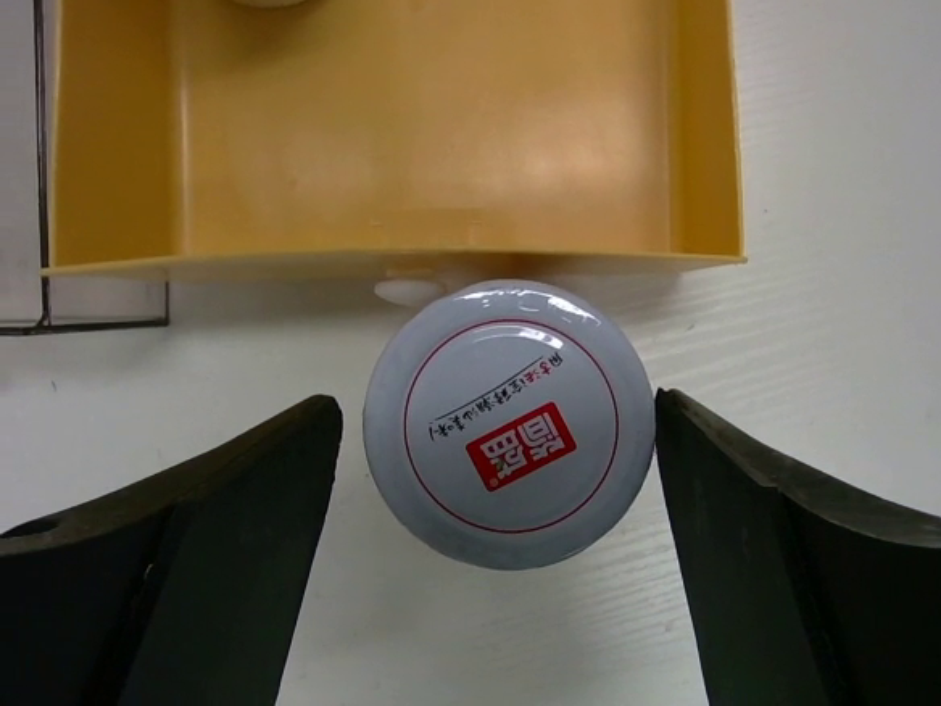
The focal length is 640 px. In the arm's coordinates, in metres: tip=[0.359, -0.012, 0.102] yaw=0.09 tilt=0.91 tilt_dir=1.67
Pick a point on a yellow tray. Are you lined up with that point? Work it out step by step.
Yellow tray: at (506, 102)
Going straight down, the gripper lands at: (496, 406)
Error right in the image ≈ 0.001 m
Error up in the image ≈ 0.100 m
Image right, in the arm's axes = (cos(yaw), sin(yaw)) = (cos(0.09), sin(0.09)) = (0.996, 0.090)
Image up, in the arm's axes = (-sin(yaw), cos(yaw)) = (-0.090, 0.996)
Move = error right × image right + error up × image up = 0.001 × (0.996, 0.090) + 0.100 × (-0.090, 0.996) = (-0.008, 0.100) m
Target = tip + move = (0.359, -0.012) + (-0.008, 0.100) = (0.351, 0.088) m
Distance to move = √((-0.008)² + 0.100²) = 0.100 m
Lined up (within 0.02 m)? 0.100 ≥ 0.02, so no
